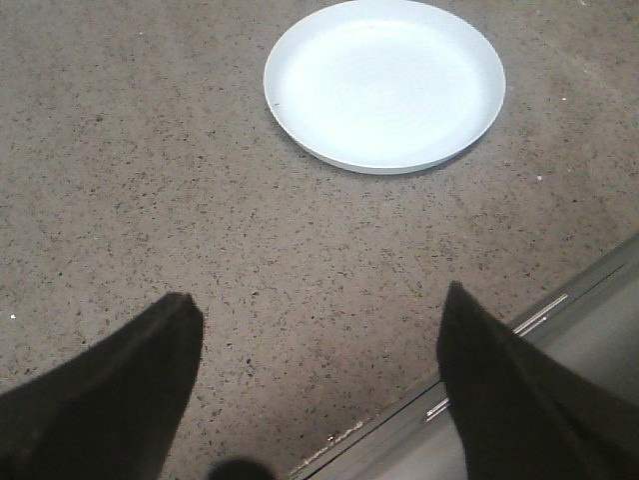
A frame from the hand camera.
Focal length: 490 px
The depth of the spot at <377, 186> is 344 millimeters.
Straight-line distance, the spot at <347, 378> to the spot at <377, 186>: 134 millimeters.
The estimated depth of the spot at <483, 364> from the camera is 95 millimeters.
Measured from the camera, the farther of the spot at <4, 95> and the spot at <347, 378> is the spot at <4, 95>.
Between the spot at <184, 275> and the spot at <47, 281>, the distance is 88 millimeters.
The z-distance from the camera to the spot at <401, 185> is 344 millimeters.
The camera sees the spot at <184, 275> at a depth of 314 millimeters.
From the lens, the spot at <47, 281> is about 316 millimeters away.
